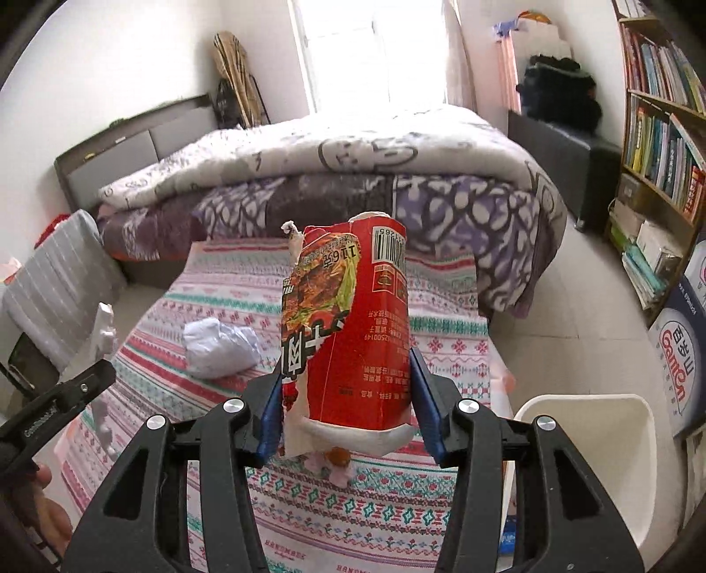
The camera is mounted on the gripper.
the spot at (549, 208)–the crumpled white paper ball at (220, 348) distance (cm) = 62.3
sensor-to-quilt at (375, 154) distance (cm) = 50.1
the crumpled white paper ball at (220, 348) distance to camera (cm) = 29.1
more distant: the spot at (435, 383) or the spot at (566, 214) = spot at (566, 214)
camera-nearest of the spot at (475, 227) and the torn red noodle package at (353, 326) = torn red noodle package at (353, 326)
